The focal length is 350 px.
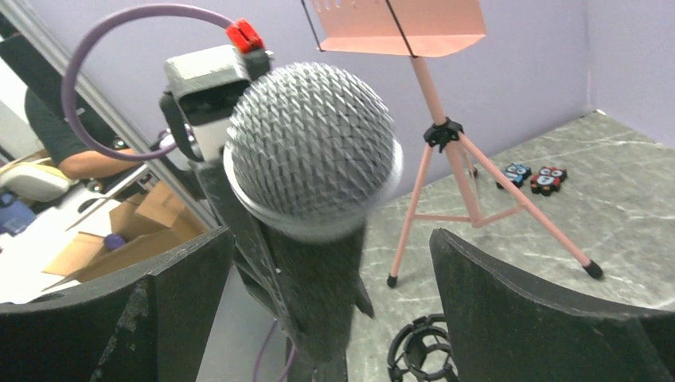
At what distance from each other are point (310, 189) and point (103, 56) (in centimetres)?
81.5

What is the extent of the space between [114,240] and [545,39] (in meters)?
1.305

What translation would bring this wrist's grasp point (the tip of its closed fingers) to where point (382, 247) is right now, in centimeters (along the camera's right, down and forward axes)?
(9.5, 11.6, 65.0)

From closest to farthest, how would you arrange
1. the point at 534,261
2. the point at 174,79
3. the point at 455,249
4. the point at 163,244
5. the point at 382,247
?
1. the point at 455,249
2. the point at 174,79
3. the point at 534,261
4. the point at 382,247
5. the point at 163,244

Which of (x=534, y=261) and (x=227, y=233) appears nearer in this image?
(x=227, y=233)

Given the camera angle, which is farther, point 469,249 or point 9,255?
point 9,255

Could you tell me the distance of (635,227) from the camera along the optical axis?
22.18 inches

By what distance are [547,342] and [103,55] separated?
868 millimetres

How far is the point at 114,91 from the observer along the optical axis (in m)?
0.729

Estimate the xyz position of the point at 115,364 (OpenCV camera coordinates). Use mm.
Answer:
(-49, 37, 73)

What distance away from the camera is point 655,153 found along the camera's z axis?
0.654 meters

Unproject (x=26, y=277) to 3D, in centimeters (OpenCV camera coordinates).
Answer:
(-147.7, 40.9, 159.2)

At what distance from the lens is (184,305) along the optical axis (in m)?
0.103

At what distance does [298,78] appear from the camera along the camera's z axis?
96 mm

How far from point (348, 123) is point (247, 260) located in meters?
0.167

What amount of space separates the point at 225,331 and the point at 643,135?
3.309 ft

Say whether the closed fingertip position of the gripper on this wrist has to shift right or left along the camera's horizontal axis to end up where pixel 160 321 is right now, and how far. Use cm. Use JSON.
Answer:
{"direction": "left", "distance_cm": 4.3}

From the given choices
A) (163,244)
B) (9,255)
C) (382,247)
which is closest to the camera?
(382,247)

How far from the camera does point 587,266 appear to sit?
525mm

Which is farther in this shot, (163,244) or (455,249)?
(163,244)

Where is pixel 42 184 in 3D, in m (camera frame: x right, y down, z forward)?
(-1.920, -0.033, 2.177)

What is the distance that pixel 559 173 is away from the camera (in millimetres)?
702

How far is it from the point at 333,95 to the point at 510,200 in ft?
2.409

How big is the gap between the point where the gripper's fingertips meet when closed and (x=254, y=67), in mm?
111

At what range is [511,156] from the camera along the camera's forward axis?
0.838 meters

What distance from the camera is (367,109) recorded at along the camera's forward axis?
0.311 ft

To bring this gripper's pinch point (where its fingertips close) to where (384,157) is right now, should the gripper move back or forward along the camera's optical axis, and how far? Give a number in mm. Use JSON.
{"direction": "back", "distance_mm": 56}
